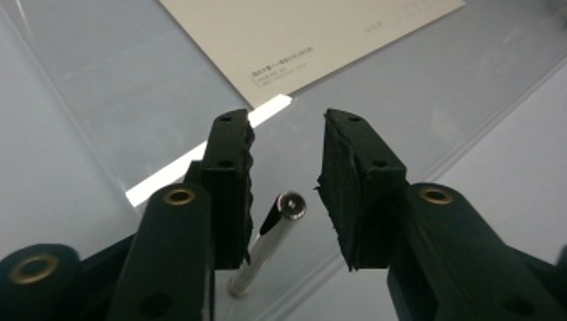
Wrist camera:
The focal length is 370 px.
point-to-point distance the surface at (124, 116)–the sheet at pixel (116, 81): 2.1cm.
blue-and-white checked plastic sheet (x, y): No blue-and-white checked plastic sheet in this image.
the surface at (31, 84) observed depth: 15.1cm.
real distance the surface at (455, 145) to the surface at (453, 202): 12.5cm.
